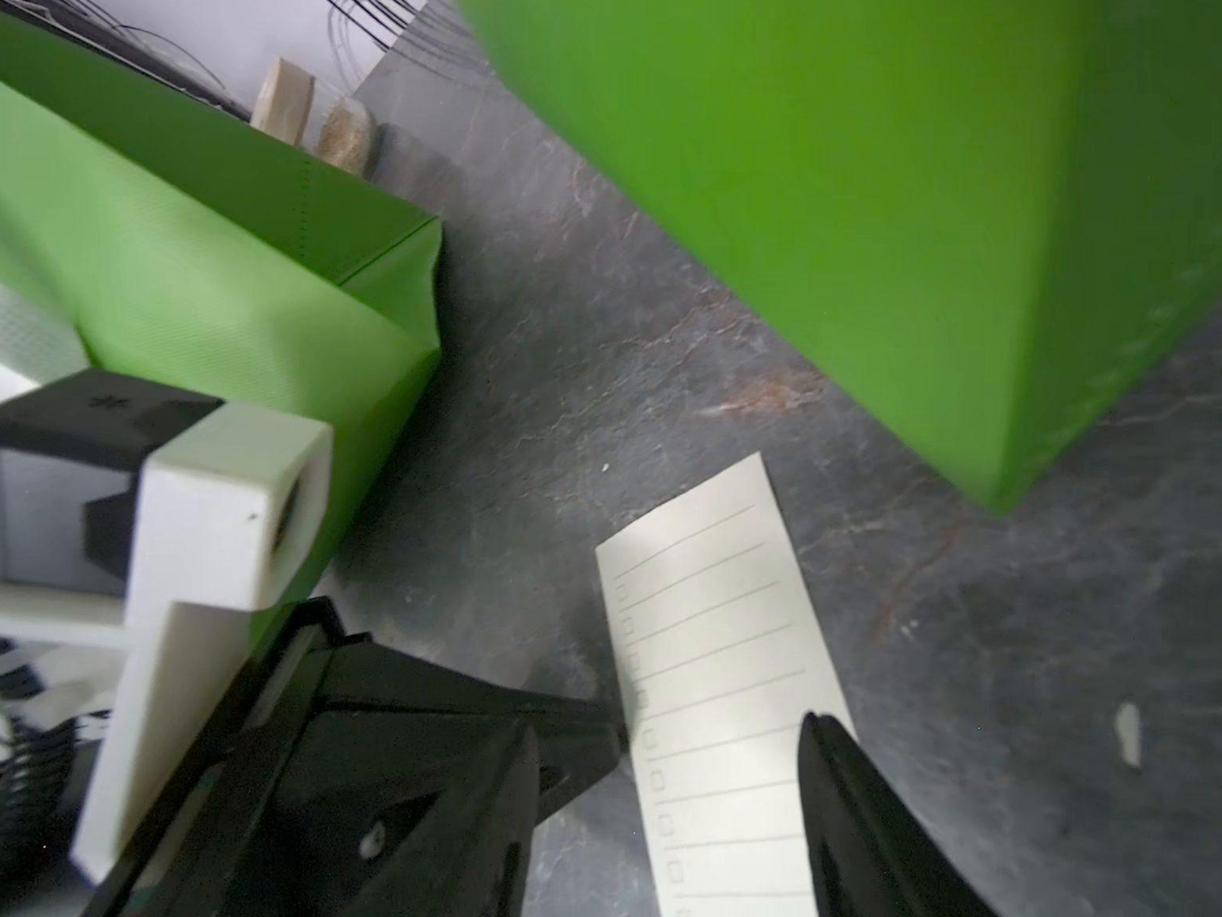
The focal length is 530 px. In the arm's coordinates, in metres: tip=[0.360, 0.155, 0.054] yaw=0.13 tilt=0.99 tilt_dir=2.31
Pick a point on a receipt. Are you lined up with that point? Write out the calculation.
Receipt: pixel (709, 665)
Going straight down, the gripper lands at: (790, 710)
Gap right in the picture ≈ -0.024 m
Gap up in the picture ≈ 0.008 m
Picture right, in the arm's axes = (cos(yaw), sin(yaw)) = (cos(0.13), sin(0.13)) = (0.992, 0.130)
Picture up, in the arm's axes = (-sin(yaw), cos(yaw)) = (-0.130, 0.992)
Move = gap right · picture right + gap up · picture up = -0.024 · (0.992, 0.130) + 0.008 · (-0.130, 0.992) = (-0.025, 0.005) m
Goal = tip + move = (0.360, 0.155) + (-0.025, 0.005) = (0.335, 0.160) m
Length of the move = √((-0.025)² + 0.005²) = 0.025 m
Lined up (within 0.02 m)? 0.025 ≥ 0.02, so no
